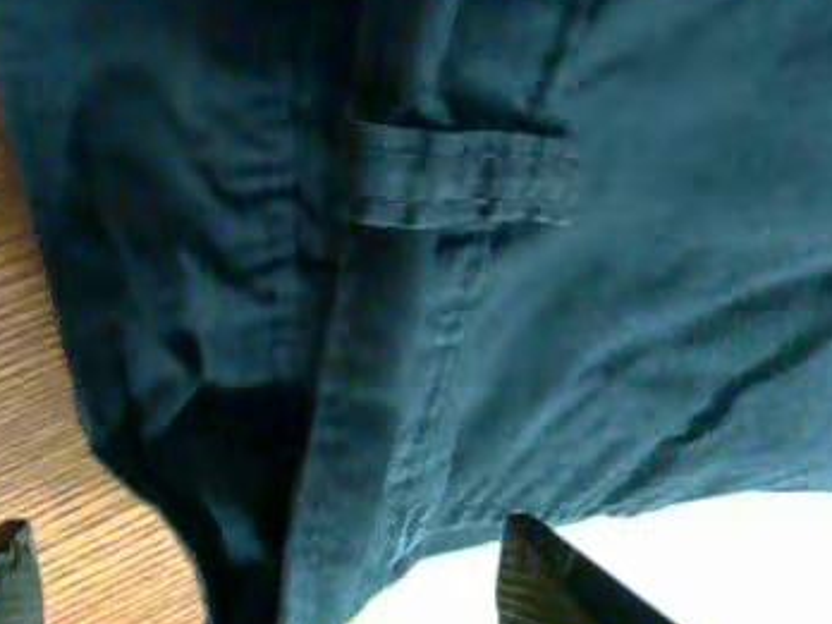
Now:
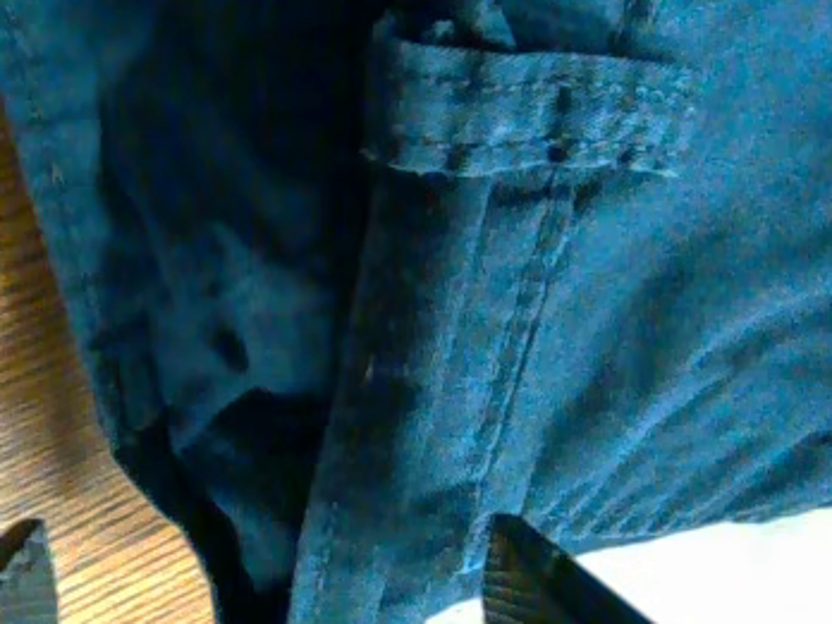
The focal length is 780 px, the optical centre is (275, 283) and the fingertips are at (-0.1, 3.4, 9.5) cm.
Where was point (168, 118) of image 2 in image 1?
[142, 163]
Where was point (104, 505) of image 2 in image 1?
[60, 497]
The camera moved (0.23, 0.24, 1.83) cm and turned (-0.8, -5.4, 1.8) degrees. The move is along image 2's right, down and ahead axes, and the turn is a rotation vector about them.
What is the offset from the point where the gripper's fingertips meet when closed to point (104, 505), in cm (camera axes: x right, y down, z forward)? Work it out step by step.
Same point in image 1: (60, 497)
Lens distortion: small
With the camera's turn undone = (60, 497) rotated by (0.8, 5.4, -1.8) degrees = (144, 486)
Shift in x = 144 - 104 = 40 px
Pixels from centre = 144 - 275 = -131 px
Depth = (focal length * move right - pixels from centre * move ahead) / shift = (780 * 0.23 - (-131) * 1.83) / 40 = (179.4 - (-239.73)) / 40 = 419.13 / 40 = 10.5 cm
Right of the camera = (x - centre x) * depth / focal length = (104 - 275) * 10.5 / 780 = -2.3 cm
Down from the camera = (y - centre y) * depth / focal length = (505 - 283) * 10.5 / 780 = 3.0 cm
Offset = (right, down, depth) - fingertips = (-2.3, 3.0, 10.5) - (-0.1, 3.4, 9.5) = (-2.2, -0.4, 1.0) cm
Would the fingertips close on that exact spot? maybe
